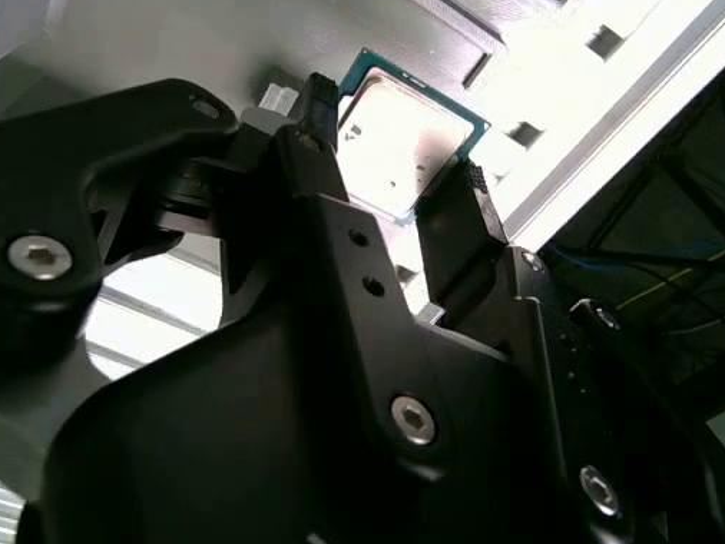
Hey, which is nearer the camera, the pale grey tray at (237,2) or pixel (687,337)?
pale grey tray at (237,2)

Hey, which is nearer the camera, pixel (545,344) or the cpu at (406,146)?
pixel (545,344)

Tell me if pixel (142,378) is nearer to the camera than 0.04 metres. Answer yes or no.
no

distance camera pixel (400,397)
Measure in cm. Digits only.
7.0

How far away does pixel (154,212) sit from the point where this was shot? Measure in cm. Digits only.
10.4

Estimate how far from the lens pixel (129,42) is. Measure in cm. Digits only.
17.9

